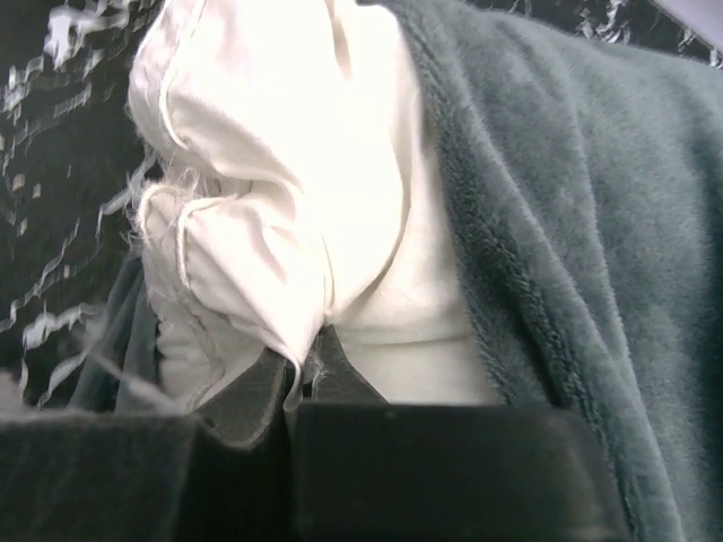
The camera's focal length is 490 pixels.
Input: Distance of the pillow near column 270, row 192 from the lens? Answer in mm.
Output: 134
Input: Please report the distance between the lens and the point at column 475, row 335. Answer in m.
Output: 0.141
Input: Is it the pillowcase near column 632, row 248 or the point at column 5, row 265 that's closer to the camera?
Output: pillowcase near column 632, row 248
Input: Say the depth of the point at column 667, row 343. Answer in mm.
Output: 165
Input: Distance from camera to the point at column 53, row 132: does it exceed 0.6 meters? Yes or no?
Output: No.
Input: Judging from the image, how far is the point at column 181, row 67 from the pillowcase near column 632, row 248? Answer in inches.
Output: 5.9
